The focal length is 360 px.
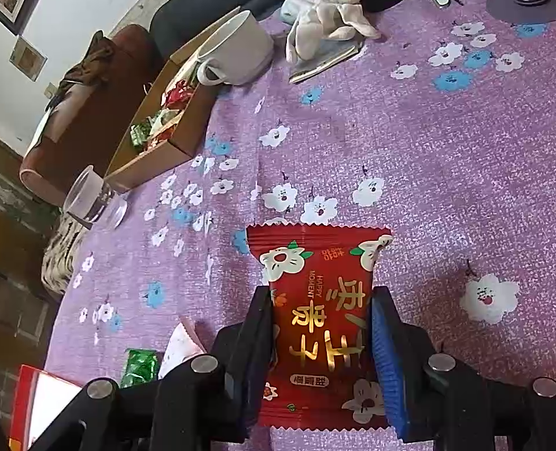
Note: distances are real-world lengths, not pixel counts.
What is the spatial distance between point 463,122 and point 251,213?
0.523ft

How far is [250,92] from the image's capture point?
39.1 centimetres

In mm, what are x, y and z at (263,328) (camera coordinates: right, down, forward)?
(-5, 31, 103)

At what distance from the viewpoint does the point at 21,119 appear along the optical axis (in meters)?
2.427

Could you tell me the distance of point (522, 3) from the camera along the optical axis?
0.605ft

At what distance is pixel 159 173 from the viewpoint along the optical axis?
44.1cm

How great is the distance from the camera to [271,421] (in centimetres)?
10.6

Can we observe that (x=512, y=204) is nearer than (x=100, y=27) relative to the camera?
Yes

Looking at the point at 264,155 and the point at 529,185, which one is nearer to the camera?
the point at 529,185

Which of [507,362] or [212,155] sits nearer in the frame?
[507,362]

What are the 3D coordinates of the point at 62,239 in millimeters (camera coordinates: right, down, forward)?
(-1590, 126, 2266)

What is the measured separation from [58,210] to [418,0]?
3.544 m

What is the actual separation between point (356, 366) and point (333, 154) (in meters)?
0.163

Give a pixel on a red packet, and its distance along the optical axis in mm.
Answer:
(315, 264), 121 mm

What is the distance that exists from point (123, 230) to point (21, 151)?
3328mm

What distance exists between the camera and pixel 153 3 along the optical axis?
149.7cm

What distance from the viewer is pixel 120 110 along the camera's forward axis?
1.432 metres

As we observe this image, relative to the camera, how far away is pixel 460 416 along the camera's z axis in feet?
0.195
